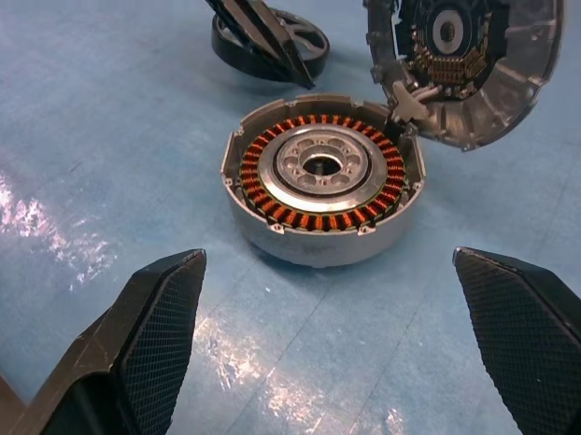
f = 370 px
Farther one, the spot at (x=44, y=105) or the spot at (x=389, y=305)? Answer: the spot at (x=44, y=105)
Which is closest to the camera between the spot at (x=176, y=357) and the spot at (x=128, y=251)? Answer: the spot at (x=176, y=357)
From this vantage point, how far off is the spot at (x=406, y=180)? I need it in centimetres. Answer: approximately 19.0 cm
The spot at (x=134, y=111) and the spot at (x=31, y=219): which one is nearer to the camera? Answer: the spot at (x=31, y=219)
